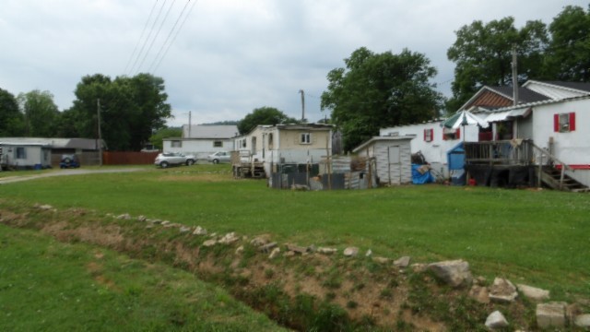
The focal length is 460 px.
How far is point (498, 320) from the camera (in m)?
5.19
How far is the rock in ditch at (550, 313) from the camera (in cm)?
502.0
